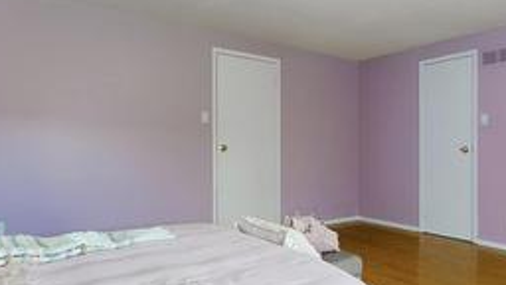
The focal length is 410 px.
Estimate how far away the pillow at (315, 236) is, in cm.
238.4
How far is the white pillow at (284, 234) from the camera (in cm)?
196.1
